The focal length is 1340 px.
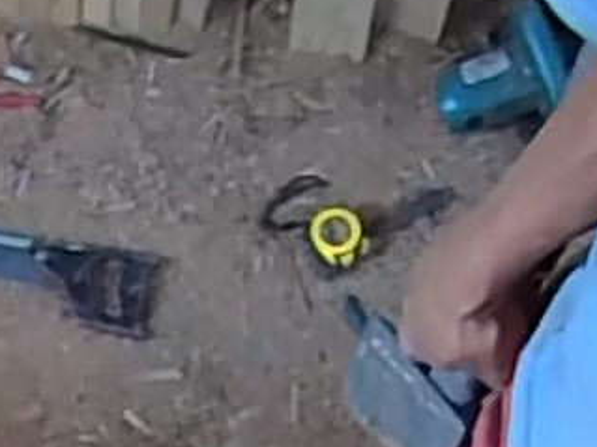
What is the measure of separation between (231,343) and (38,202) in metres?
0.28

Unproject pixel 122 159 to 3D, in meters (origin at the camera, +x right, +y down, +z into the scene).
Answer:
(-0.205, -0.074, 1.545)

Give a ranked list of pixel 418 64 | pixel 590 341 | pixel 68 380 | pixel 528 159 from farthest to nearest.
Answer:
pixel 418 64 > pixel 68 380 > pixel 528 159 > pixel 590 341

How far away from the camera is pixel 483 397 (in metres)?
0.84

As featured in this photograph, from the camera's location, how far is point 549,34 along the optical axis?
1367mm

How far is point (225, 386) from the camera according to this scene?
1468 millimetres

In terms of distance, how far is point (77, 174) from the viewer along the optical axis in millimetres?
1536

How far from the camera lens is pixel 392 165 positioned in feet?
5.15

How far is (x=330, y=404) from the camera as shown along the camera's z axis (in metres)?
1.47

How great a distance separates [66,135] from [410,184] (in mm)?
405

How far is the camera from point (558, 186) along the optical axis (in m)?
0.67

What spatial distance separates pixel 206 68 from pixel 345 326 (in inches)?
13.76

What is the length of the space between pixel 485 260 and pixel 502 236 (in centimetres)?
2.3

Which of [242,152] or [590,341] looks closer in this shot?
[590,341]

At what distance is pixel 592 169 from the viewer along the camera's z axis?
0.65 metres

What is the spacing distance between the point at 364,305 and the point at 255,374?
0.467 feet

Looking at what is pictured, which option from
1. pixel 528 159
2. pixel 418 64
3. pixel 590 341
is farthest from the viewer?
pixel 418 64

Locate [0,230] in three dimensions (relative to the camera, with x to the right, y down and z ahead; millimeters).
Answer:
(-336, 9, 1495)

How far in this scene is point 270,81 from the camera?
5.173 ft

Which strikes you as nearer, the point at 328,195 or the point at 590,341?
the point at 590,341

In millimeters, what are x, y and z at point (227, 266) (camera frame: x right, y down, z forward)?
(-80, 49, 1508)

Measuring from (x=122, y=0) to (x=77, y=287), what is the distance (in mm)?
364
